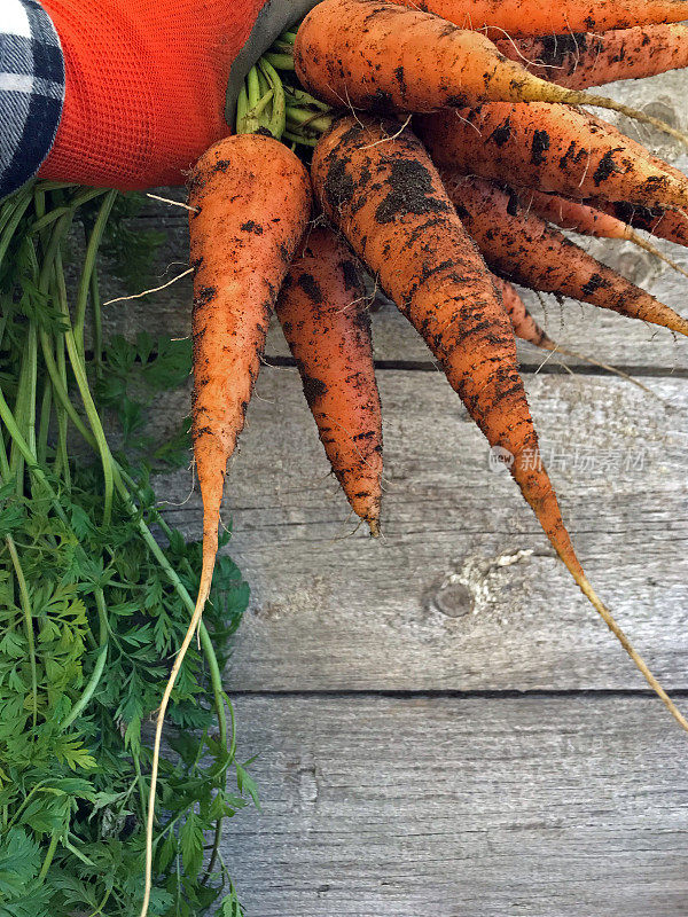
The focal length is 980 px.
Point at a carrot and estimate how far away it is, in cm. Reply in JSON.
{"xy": [336, 363], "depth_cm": 38.0}
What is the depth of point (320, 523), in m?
0.46
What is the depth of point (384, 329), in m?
0.45
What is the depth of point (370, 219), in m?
0.34
